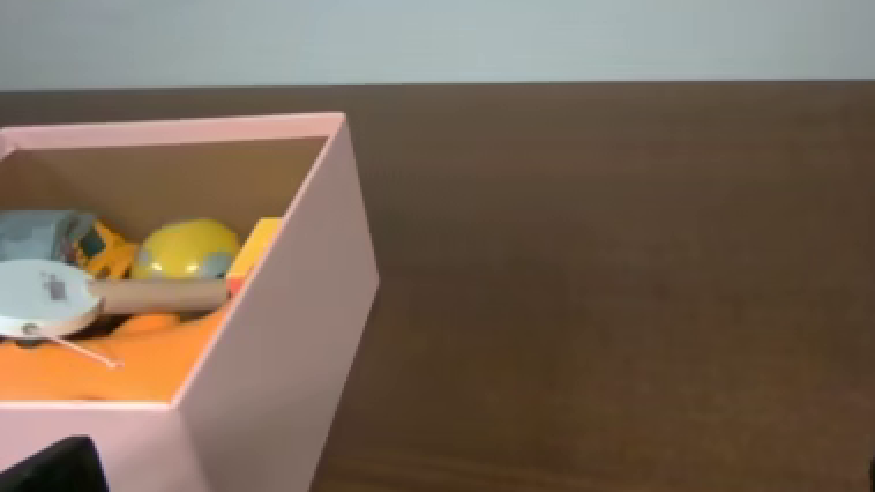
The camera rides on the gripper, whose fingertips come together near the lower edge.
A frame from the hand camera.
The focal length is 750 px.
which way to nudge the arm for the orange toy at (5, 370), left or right left
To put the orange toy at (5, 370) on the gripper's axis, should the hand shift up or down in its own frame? down
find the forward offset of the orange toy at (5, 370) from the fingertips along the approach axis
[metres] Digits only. 0.154
